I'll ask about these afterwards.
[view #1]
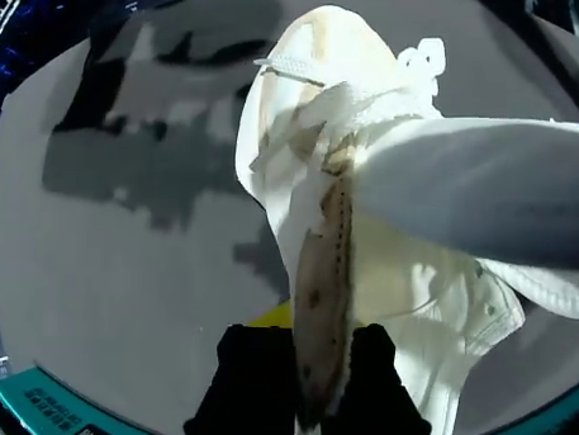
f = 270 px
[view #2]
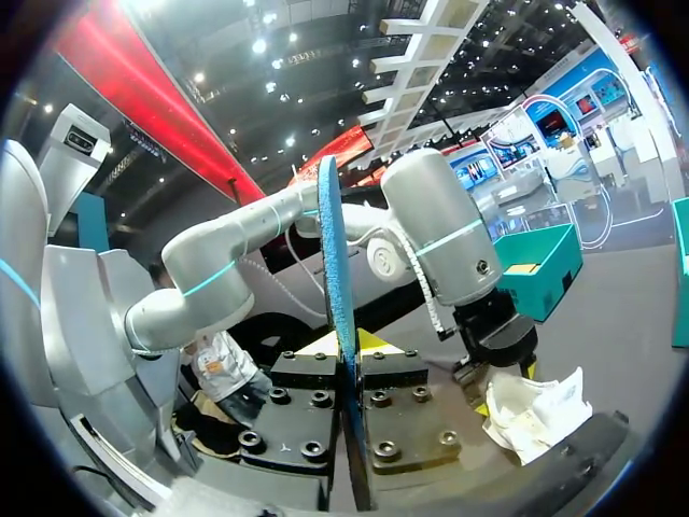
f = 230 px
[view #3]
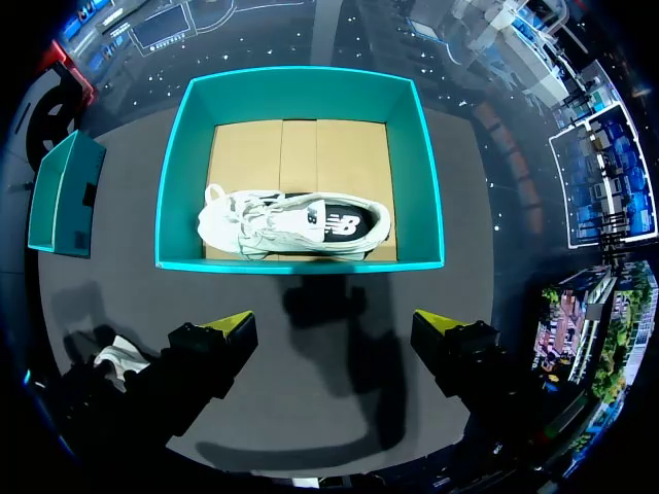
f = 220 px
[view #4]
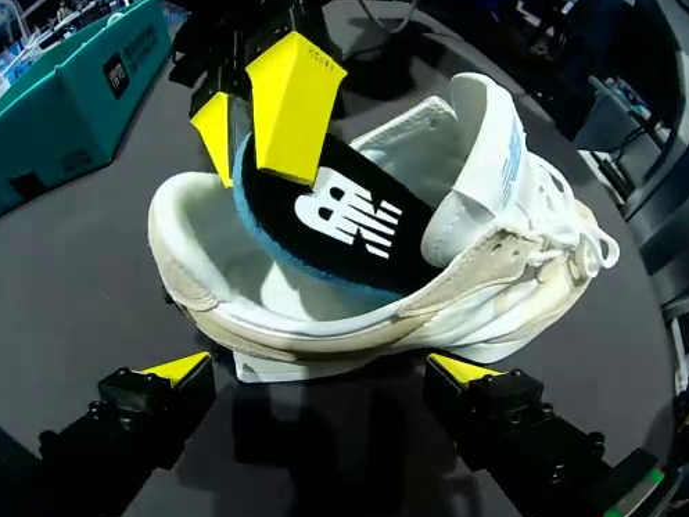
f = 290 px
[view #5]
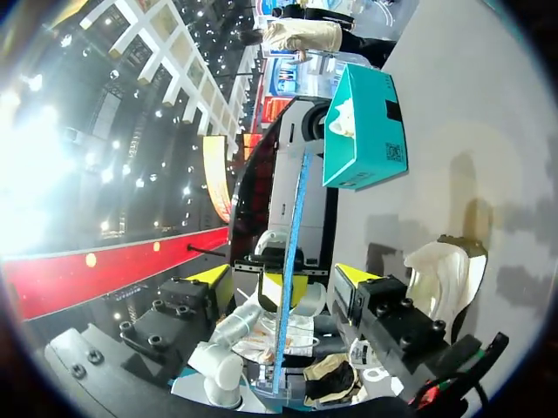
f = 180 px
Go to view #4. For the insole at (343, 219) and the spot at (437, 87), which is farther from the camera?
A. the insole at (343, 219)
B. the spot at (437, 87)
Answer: B.
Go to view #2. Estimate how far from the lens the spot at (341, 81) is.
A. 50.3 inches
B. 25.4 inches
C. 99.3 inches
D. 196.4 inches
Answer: D.
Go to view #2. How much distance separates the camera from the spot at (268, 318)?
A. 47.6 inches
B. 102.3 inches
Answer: B.
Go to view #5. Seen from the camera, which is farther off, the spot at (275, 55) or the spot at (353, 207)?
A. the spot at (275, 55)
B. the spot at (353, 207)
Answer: A.
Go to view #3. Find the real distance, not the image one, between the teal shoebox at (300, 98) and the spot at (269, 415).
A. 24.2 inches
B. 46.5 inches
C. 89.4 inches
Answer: A.
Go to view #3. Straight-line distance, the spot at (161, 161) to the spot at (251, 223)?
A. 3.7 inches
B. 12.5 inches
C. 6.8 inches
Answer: B.
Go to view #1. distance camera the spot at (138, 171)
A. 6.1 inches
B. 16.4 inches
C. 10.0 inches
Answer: C.
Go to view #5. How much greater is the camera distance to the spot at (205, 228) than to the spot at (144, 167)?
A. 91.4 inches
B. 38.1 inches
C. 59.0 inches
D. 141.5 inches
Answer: A.
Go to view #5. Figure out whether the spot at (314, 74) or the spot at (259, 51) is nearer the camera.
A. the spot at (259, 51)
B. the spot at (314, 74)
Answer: B.
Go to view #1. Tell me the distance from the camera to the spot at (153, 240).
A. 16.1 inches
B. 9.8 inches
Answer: B.
